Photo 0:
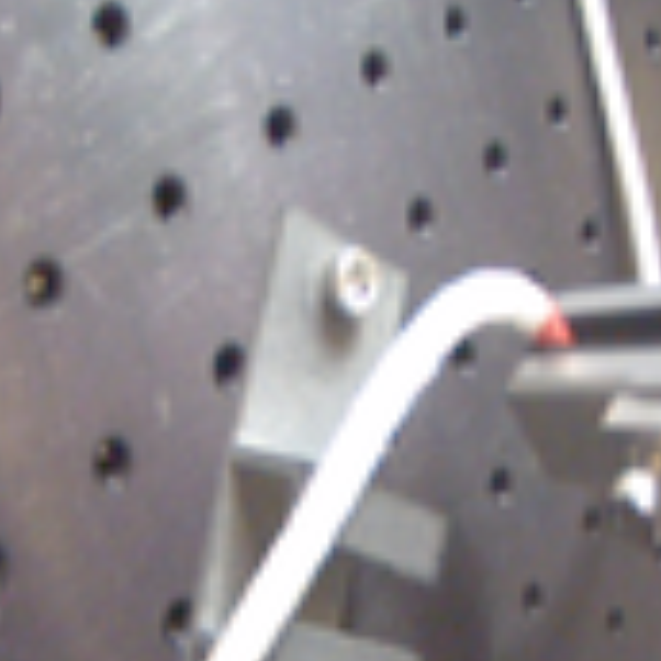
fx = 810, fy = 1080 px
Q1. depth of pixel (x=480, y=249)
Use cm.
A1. About 16.8cm.

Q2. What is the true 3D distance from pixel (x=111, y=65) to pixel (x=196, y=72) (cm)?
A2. Best guess: 1.5cm.

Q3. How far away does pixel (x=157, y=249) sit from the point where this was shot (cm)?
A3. 12.9cm from the camera.

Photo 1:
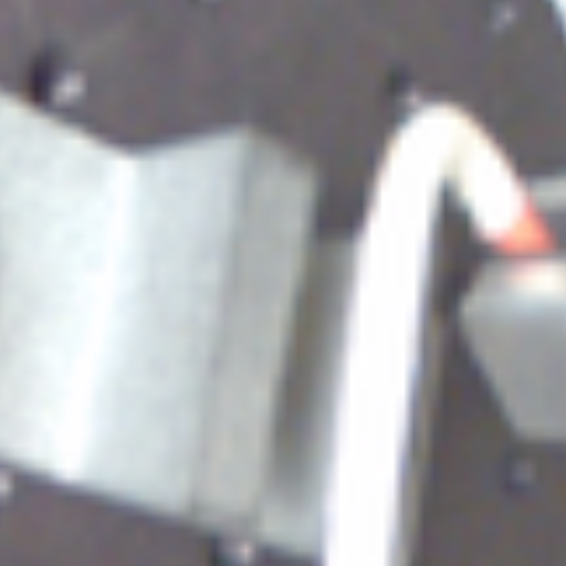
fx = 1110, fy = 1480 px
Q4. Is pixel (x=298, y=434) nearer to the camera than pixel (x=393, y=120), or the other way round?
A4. Pixel (x=298, y=434) is in front.

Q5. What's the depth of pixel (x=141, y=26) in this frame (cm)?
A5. 12.7cm, roughly.

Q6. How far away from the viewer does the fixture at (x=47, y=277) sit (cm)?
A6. 11.6cm.

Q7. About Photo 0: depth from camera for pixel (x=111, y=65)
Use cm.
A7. Roughly 12.5cm from the viewpoint.

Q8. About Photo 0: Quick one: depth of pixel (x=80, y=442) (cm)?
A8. About 12.2cm from the camera.

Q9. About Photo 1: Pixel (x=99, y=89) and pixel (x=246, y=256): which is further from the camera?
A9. That would be pixel (x=99, y=89).

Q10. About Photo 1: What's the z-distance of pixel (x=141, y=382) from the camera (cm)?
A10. Around 11.0cm.

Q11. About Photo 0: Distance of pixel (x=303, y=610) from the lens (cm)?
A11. Close to 13.9cm.

